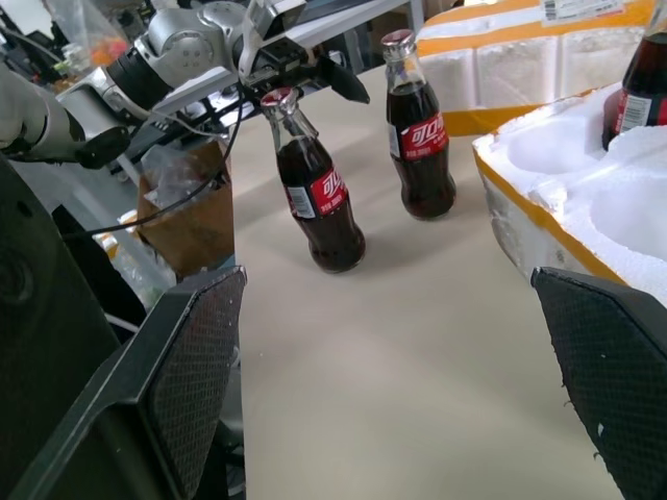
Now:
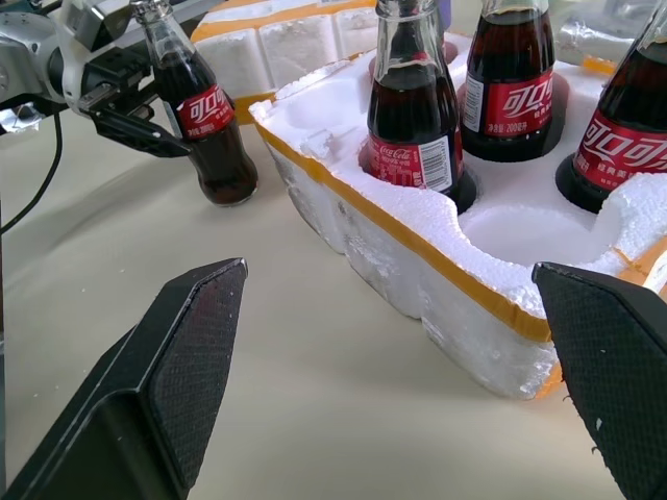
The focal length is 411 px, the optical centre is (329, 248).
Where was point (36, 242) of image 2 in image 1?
[258, 224]
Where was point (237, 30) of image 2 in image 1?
[454, 50]
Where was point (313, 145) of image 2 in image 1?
[544, 194]
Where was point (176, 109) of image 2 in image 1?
[400, 133]
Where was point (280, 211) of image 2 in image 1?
[478, 235]
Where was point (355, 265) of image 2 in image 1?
hidden
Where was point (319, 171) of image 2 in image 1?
[544, 219]
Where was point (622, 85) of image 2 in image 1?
out of view
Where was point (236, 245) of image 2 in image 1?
[430, 259]
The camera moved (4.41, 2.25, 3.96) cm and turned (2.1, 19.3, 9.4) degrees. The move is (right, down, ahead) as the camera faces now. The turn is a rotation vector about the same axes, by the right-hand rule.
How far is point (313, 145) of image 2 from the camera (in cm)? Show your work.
In image 1: (544, 194)
Lens distortion: small
Without the rotation = (544, 194) rotated by (-2.1, -19.3, -9.4) degrees = (380, 194)
Parallax in x = 380 - 313 = 67 px
Pixels from centre = 380 - 329 = 51 px
Depth = (focal length * move right - pixels from centre * move ahead) / parallax = (411 * 4.41 - 51 * 3.96) / 67 = (1812.51 - 201.96) / 67 = 1610.55 / 67 = 24.0 cm
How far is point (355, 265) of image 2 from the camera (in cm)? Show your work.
In image 1: hidden, so can't triangulate
Estimated depth ~ 28.5 cm
